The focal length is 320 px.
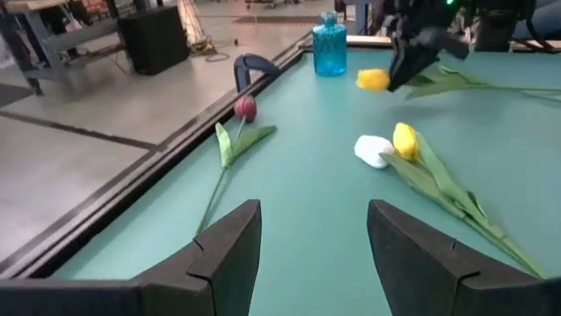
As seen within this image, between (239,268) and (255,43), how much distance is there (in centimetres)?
417.4

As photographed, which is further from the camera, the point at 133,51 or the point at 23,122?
the point at 133,51

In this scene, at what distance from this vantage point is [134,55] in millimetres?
3439

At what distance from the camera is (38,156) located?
2.267m

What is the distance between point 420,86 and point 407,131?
183mm

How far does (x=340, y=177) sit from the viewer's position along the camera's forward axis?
36.2 cm

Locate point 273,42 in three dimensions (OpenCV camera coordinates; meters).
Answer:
(-0.082, -1.411, 3.949)

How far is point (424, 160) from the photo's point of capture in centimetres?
34.3

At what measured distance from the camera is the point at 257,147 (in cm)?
43.4

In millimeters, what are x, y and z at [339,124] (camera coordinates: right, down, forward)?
(85, -48, 461)

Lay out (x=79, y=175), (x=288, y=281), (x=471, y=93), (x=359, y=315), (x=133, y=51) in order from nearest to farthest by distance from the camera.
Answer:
(x=359, y=315), (x=288, y=281), (x=471, y=93), (x=79, y=175), (x=133, y=51)

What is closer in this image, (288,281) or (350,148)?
(288,281)

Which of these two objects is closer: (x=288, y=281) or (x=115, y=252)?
(x=288, y=281)

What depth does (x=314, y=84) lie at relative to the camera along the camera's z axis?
23.02 inches

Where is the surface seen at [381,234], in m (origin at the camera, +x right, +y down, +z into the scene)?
(0.030, 0.022, 0.094)

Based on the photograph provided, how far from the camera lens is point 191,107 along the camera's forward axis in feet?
8.788

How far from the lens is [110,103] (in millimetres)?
2939

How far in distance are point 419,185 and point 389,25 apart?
0.266 meters

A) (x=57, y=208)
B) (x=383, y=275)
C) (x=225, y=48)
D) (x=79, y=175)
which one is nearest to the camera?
(x=383, y=275)

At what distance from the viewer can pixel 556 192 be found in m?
0.304

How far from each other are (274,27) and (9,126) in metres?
3.211

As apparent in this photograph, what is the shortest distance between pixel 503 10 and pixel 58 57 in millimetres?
3510

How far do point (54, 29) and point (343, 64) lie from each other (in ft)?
11.413
